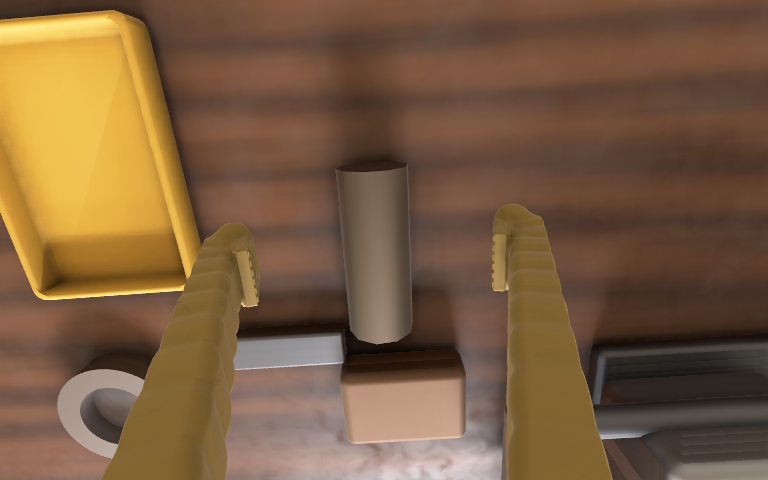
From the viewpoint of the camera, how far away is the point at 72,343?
32.0 centimetres

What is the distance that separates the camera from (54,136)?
0.259 metres

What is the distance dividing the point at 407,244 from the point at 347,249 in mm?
40

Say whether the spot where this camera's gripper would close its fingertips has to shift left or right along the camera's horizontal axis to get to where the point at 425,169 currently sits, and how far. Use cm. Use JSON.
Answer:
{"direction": "right", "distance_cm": 3.6}

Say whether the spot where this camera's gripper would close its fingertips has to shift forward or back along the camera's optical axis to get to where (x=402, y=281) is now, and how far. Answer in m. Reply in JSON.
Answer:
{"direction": "forward", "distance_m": 0.025}

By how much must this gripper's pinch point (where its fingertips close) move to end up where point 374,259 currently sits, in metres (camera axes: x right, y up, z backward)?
(0.000, -0.010, -0.012)

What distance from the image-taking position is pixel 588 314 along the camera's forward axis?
314 millimetres

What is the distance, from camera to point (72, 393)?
0.310m

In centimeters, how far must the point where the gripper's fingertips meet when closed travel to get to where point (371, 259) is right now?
1.5

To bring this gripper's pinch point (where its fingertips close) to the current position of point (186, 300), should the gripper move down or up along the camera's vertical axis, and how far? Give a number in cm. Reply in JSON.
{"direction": "down", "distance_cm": 2.0}

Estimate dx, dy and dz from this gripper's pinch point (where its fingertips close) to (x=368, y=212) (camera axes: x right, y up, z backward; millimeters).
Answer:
(-4, 20, -1)

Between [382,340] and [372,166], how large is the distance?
120 mm

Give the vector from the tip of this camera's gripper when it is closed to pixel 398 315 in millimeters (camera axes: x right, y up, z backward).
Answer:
(16, -49, -29)

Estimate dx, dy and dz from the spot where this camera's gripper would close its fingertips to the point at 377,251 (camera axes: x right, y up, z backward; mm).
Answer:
(2, -5, -11)

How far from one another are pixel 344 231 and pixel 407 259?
4.7 cm

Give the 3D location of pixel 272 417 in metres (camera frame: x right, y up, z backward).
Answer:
(-0.102, -0.162, -0.347)

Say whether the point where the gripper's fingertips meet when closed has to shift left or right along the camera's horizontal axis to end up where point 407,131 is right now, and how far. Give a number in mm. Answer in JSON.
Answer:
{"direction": "right", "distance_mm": 22}

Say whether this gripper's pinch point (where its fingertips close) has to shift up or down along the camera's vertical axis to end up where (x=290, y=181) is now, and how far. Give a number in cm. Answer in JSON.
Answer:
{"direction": "up", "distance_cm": 4.5}

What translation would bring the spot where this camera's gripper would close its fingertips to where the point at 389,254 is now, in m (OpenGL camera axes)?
(0.010, -0.007, -0.013)

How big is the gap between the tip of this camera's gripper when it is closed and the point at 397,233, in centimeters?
2.0
